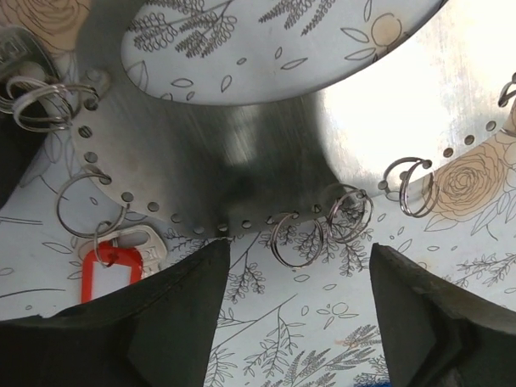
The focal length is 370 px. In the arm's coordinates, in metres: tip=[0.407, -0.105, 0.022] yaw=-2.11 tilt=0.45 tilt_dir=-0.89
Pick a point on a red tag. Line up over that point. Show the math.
Red tag: at (119, 256)
Going straight down, the gripper lands at: (293, 240)
Error right in the image ~ -0.070 m
Error up in the image ~ 0.001 m
Image right, in the arm's axes = (cos(yaw), sin(yaw)) = (cos(-2.11), sin(-2.11)) = (-0.513, -0.858)
Image up, in the arm's axes = (-sin(yaw), cos(yaw)) = (0.858, -0.513)
Move = error right * image right + error up * image up = -0.070 * (-0.513, -0.858) + 0.001 * (0.858, -0.513) = (0.037, 0.060) m
New position = tip + move = (0.407, -0.105) + (0.037, 0.060) = (0.444, -0.045) m
Distance to move = sqrt(0.037**2 + 0.060**2) = 0.070 m
Lined up already (within 0.02 m)? 0.070 >= 0.02, so no
